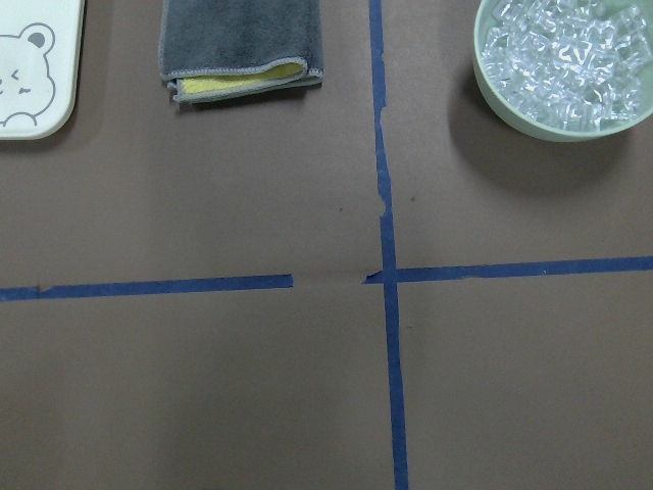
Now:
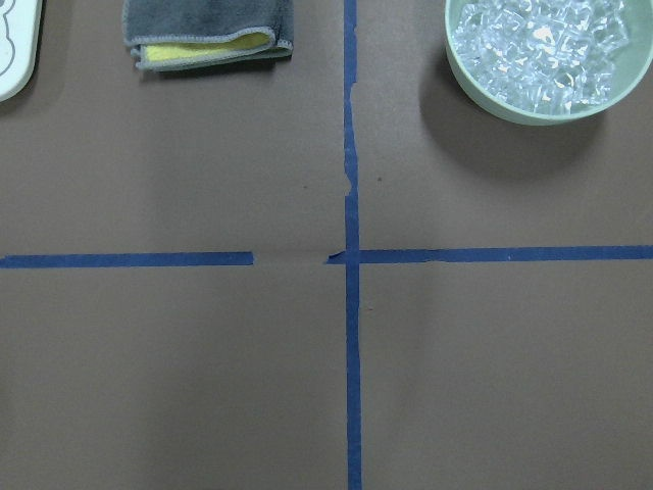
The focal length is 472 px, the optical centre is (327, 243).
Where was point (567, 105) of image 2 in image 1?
[597, 122]
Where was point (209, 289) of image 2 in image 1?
[251, 312]
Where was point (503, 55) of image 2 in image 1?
[530, 75]
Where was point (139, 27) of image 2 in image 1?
[175, 61]
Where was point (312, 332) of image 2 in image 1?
[353, 351]
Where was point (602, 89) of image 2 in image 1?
[630, 105]
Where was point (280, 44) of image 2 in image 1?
[311, 73]
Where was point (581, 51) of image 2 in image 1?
[606, 69]
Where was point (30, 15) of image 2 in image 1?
[68, 54]
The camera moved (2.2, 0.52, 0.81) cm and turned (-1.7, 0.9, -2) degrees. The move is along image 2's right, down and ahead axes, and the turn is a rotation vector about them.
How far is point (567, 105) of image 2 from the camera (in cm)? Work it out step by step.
In image 1: (597, 122)
Lens distortion: small
With the camera's turn undone = (597, 122) rotated by (1.7, -0.9, 2) degrees = (594, 118)
Parallax in x = 594 - 567 = 27 px
Pixels from centre = 594 - 327 = 267 px
Depth = (focal length * move right - pixels from centre * move ahead) / parallax = (472 * 2.2 - 267 * 0.81) / 27 = (1038.4 - 216.27) / 27 = 822.13 / 27 = 30.4 cm
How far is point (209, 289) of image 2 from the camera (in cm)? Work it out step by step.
In image 1: (251, 312)
Lens distortion: small
With the camera's turn undone = (251, 312) rotated by (1.7, -0.9, 2) degrees = (242, 295)
Parallax in x = 242 - 209 = 33 px
Pixels from centre = 242 - 327 = -85 px
Depth = (focal length * move right - pixels from centre * move ahead) / parallax = (472 * 2.2 - (-85) * 0.81) / 33 = (1038.4 - (-68.85)) / 33 = 1107.25 / 33 = 33.6 cm
